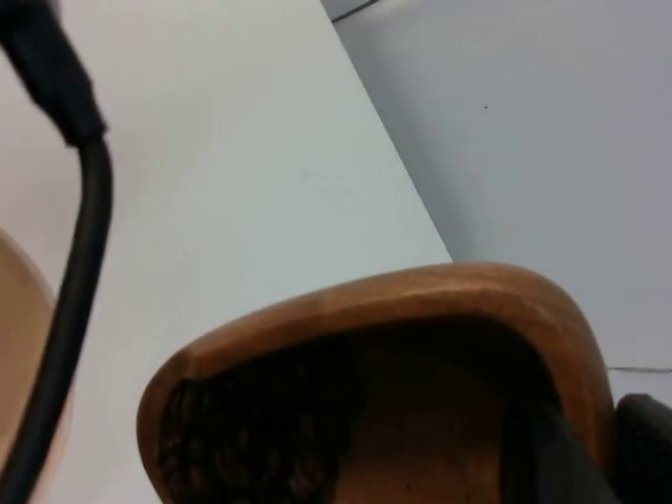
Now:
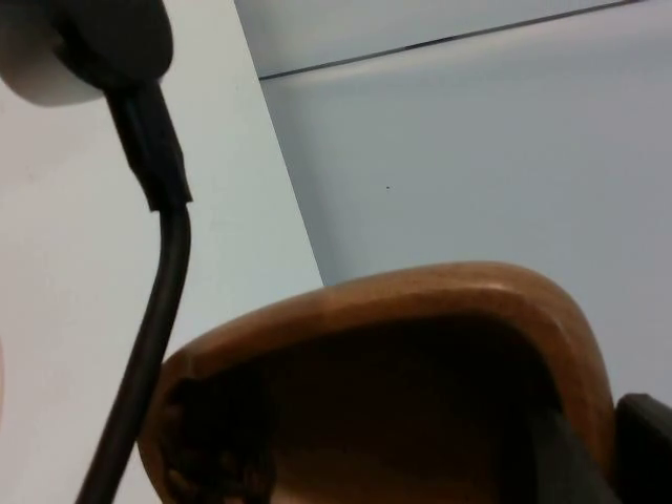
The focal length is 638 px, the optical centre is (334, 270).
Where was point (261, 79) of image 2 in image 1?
[335, 20]
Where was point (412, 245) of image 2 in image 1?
[519, 162]
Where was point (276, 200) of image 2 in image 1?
[366, 140]
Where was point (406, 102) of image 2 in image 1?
[486, 4]
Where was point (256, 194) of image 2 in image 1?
[343, 138]
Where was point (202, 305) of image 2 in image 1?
[301, 256]
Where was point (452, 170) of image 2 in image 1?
[549, 70]
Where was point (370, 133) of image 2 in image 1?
[453, 49]
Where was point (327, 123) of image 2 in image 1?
[406, 48]
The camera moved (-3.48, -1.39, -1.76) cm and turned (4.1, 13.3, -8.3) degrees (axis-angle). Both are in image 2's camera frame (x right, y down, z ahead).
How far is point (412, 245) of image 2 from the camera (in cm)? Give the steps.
In image 1: (519, 162)
Lens distortion: small
With the camera's turn undone = (519, 162) rotated by (-4.1, -13.3, 8.3) degrees = (375, 228)
Parallax in x = 375 - 412 = -37 px
Pixels from centre = 375 - 334 = 41 px
Depth = (focal length * move right - pixels from centre * move ahead) / parallax = (638 * (-3.48) - 41 * (-1.76)) / (-37) = (-2220.24 - (-72.16)) / (-37) = -2148.08 / (-37) = 58.1 cm
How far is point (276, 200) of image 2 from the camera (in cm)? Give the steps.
In image 1: (366, 140)
Lens distortion: small
With the camera's turn undone = (366, 140) rotated by (-4.1, -13.3, 8.3) degrees = (233, 181)
Parallax in x = 233 - 276 = -43 px
Pixels from centre = 233 - 334 = -101 px
Depth = (focal length * move right - pixels from centre * move ahead) / parallax = (638 * (-3.48) - (-101) * (-1.76)) / (-43) = (-2220.24 - 177.76) / (-43) = -2398 / (-43) = 55.8 cm
